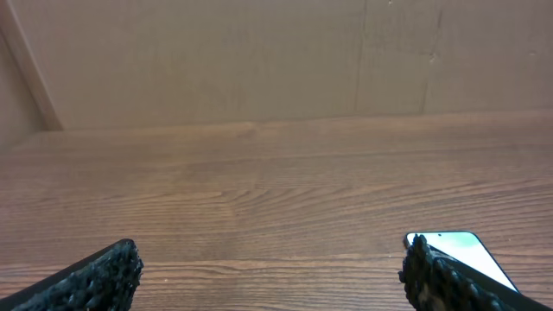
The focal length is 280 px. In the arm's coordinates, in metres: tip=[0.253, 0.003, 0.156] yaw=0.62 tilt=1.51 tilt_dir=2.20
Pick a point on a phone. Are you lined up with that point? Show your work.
Phone: pixel (460, 244)
Spot straight below the gripper: below the picture
Gap right in the picture ≈ 0.185 m
Gap up in the picture ≈ 0.141 m
Picture right, in the arm's axes = (cos(yaw), sin(yaw)) = (cos(0.62), sin(0.62)) = (0.814, 0.581)
Picture up, in the arm's axes = (-sin(yaw), cos(yaw)) = (-0.581, 0.814)
Move = gap right · picture right + gap up · picture up = 0.185 · (0.814, 0.581) + 0.141 · (-0.581, 0.814) = (0.069, 0.222) m
Target = tip + move = (0.253, 0.003) + (0.069, 0.222) = (0.322, 0.225) m
Distance to move = √(0.069² + 0.222²) = 0.232 m
Lined up (within 0.02 m)? 0.232 ≥ 0.02, so no
